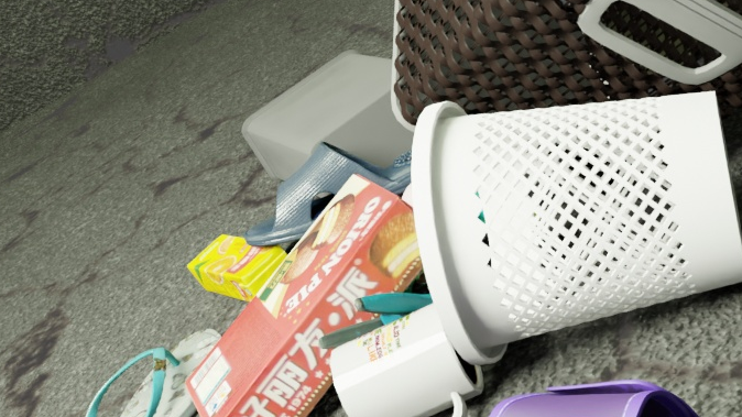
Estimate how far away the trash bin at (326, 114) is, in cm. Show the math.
Edge pixels: (240, 131), (411, 131)
Real span ≈ 21.0 cm
Apparent span = 411 − 240 = 171 px
Focal length ≈ 1010 px
Depth = focal length × real span / apparent span = 1010 × 21.0 / 171 = 124.0 cm
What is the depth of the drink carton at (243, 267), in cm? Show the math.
Edge pixels: (187, 267), (286, 253)
Real span ≈ 10.8 cm
Apparent span = √((286 − 187)² + (267 − 253)²) = 100 px
Depth = focal length × real span / apparent span = 1010 × 10.8 / 100 = 109.1 cm
